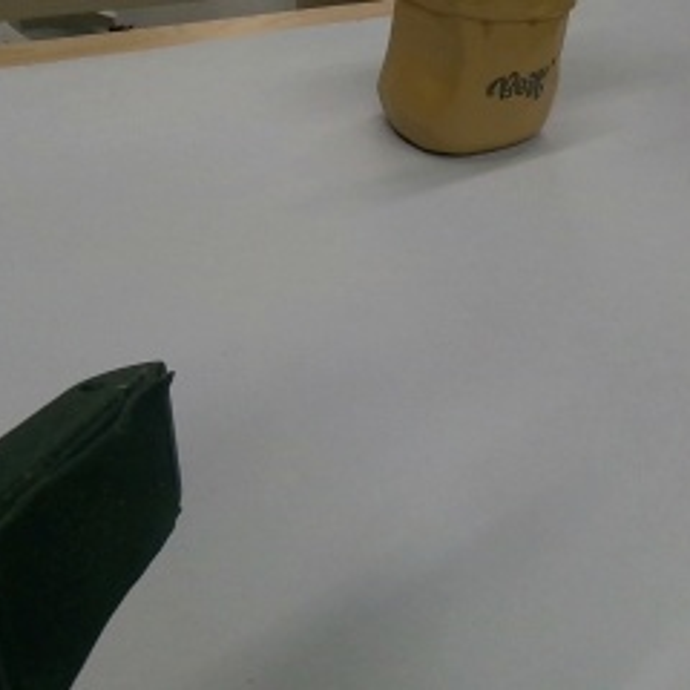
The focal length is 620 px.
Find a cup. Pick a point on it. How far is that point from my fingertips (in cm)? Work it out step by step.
Where the fingertips would meet: pixel (471, 380), depth ≈ 11.2 cm
Cup: pixel (475, 50), depth ≈ 25.4 cm
Forward = object depth − fingertip depth = 25.4 − 11.2 = 14.2 cm
Right of the fingertips ≈ 1.6 cm
Down from the fingertips ≈ -12.7 cm
Total distance = √(forward² + right² + down²) = √(14.2² + 1.6² + (-12.7)²) = 19.1 cm
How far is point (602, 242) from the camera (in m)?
0.25
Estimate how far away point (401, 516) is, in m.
0.15
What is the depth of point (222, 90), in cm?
32.0
